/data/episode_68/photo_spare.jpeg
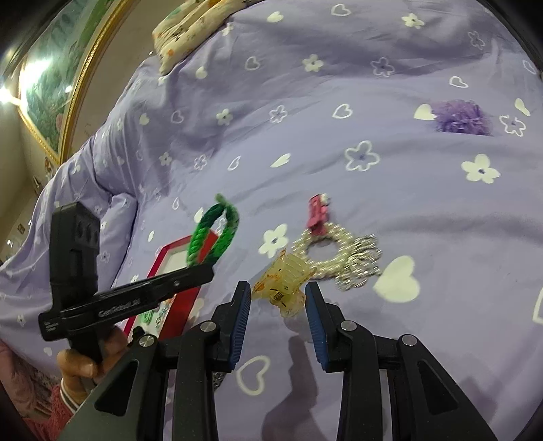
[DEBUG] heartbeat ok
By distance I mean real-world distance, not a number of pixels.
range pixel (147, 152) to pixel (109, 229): 36.8 cm.
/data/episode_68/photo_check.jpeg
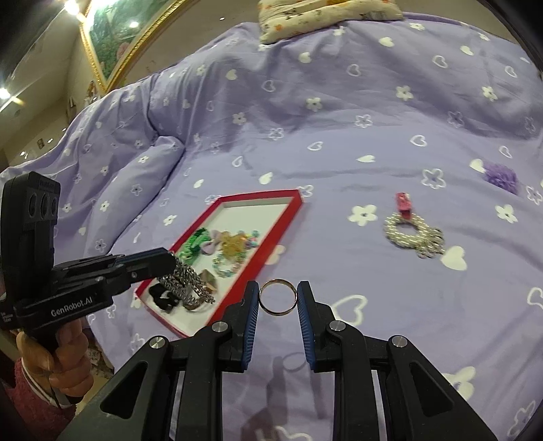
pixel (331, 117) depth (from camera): 47.2 cm.
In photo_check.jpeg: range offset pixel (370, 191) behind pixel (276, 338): 11.5 cm.
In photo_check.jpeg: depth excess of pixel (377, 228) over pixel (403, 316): 9.4 cm.
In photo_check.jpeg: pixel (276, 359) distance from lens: 17.1 cm.
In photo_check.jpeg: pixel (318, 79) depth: 44.6 cm.
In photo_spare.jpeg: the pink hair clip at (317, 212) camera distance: 20.9 cm.
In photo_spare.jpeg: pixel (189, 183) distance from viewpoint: 51.8 cm.
